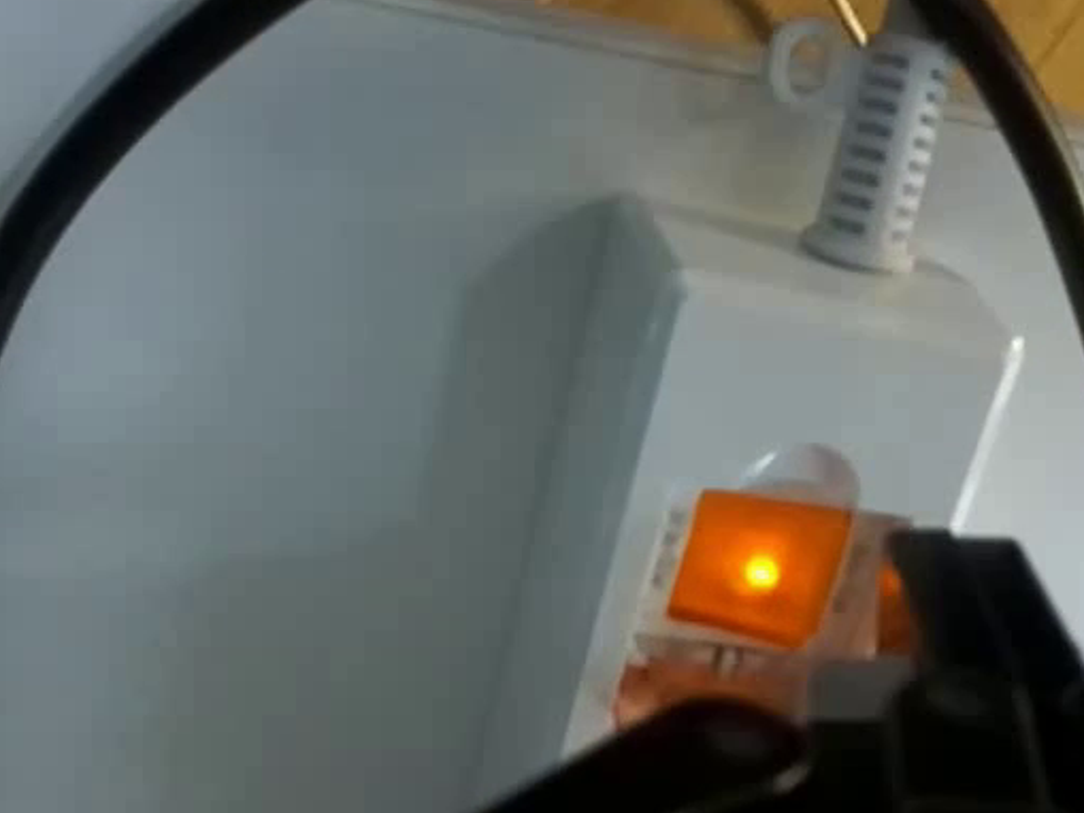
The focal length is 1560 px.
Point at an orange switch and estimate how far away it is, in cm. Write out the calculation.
Pixel: (761, 558)
Endpoints: (684, 546), (835, 583)
Apparent size = sqrt((835 - 684)**2 + (583 - 546)**2) = 155 px
Real size ~ 2.0 cm
Depth = focal length * real size / apparent size = 1560 * 2.0 / 155 = 20.1 cm
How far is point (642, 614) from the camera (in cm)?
20.0
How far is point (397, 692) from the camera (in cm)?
24.8
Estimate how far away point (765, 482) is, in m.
0.194
